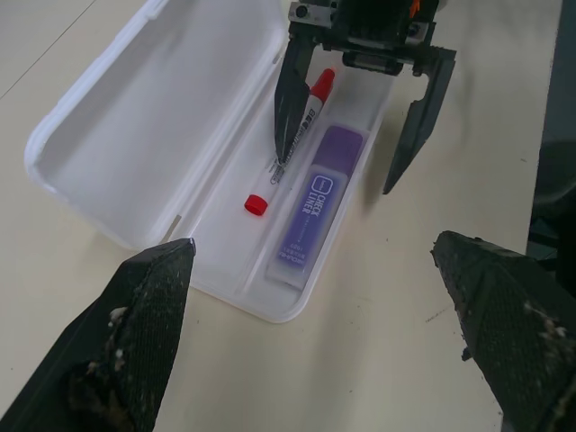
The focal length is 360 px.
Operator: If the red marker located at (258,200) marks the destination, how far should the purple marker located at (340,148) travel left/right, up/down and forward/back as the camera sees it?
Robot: left by 0.052 metres; down by 0.034 metres; back by 0.002 metres
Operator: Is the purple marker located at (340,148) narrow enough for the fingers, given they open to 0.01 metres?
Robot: no
